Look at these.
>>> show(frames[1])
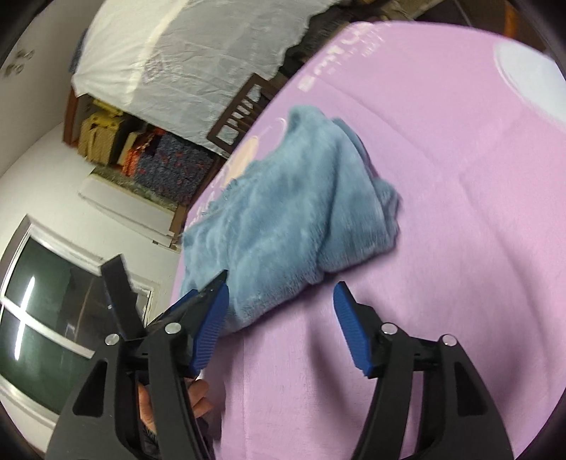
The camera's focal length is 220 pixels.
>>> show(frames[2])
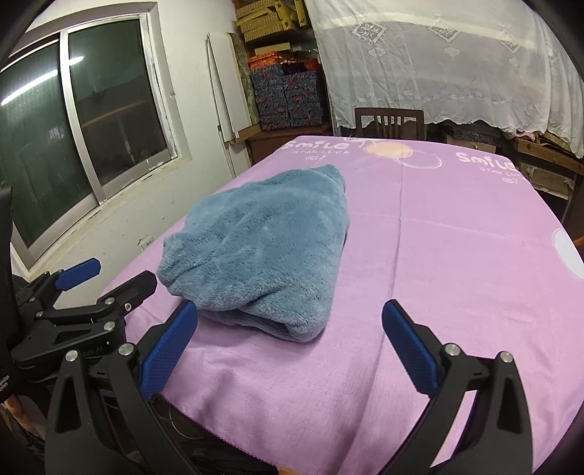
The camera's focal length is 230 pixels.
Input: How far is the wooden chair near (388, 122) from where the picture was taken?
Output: approximately 34.7 in
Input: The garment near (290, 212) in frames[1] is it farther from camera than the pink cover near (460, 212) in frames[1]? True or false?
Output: true
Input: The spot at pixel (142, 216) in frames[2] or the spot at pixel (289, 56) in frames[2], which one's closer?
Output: the spot at pixel (142, 216) in frames[2]
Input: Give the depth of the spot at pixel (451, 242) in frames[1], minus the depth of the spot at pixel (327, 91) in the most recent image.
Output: -37.7 in
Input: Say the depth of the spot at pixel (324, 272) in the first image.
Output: approximately 6.6 in
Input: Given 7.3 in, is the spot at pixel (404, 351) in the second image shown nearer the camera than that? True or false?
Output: true
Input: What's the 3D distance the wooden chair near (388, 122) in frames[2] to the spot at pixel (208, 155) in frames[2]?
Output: approximately 41.0 in
